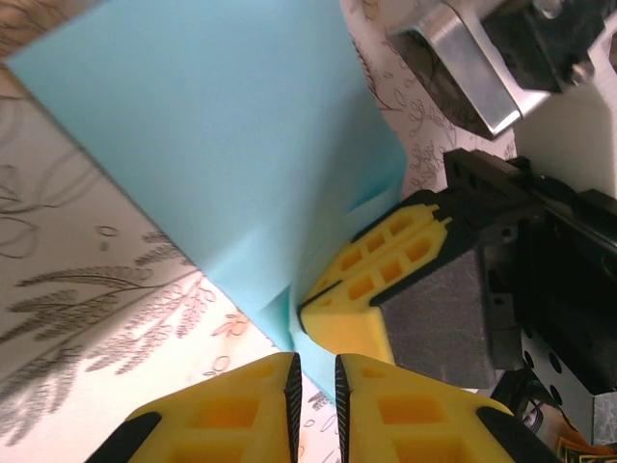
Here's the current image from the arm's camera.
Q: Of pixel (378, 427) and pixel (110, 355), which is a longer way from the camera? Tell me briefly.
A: In this photo, of pixel (378, 427) and pixel (110, 355), the more distant one is pixel (110, 355).
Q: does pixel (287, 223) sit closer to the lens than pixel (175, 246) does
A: no
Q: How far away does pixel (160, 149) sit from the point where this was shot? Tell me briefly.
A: From the lens, pixel (160, 149) is about 10.0 centimeters away.
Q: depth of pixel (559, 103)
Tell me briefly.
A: Pixel (559, 103) is at a depth of 11.2 centimeters.
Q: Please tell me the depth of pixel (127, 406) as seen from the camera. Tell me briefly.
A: Along the camera's viewing axis, pixel (127, 406) is 10.7 centimeters out.
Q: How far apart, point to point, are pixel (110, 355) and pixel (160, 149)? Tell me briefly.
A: A string stretched from pixel (110, 355) to pixel (160, 149) would measure 5.7 centimeters.
